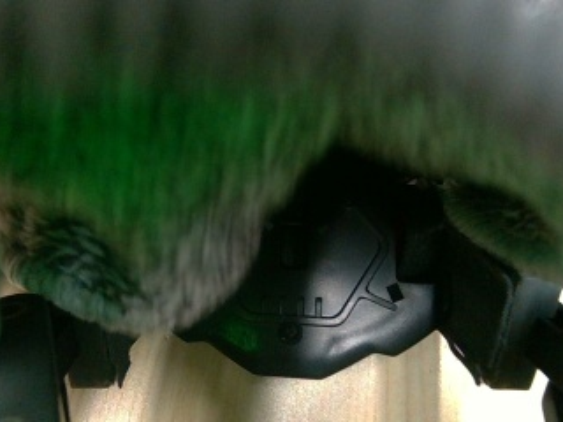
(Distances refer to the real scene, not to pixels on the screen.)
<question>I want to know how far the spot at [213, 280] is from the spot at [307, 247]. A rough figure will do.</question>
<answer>0.02 m</answer>
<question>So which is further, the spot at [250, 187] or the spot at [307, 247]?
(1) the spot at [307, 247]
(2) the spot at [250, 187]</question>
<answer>1</answer>
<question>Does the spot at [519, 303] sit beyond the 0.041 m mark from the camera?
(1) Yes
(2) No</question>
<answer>1</answer>
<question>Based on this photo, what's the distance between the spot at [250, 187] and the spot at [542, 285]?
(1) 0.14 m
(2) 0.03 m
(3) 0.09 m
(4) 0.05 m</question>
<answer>4</answer>
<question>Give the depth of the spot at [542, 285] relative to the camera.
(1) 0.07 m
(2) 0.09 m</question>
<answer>1</answer>
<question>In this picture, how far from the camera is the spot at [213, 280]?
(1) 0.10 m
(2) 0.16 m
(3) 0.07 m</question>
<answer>3</answer>
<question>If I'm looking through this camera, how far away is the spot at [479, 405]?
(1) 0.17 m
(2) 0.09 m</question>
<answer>2</answer>
